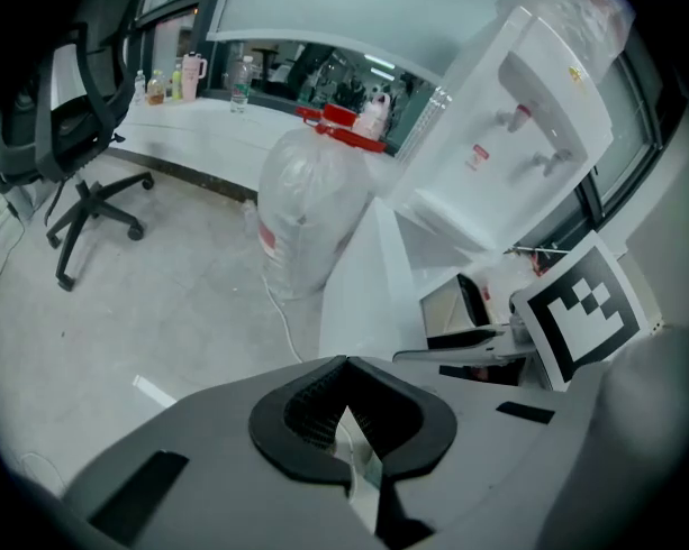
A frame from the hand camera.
Q1. which one closer to camera, the spot at (202, 221) or the spot at (458, 245)? Tell me briefly.
A1. Closer: the spot at (458, 245)

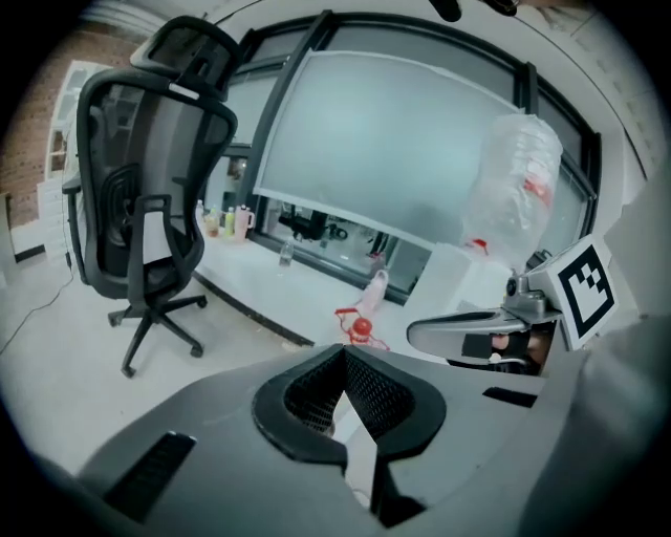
Q2. which one closer to camera, the spot at (299, 290) or the spot at (280, 209)? Tell me briefly.
A2. Closer: the spot at (299, 290)

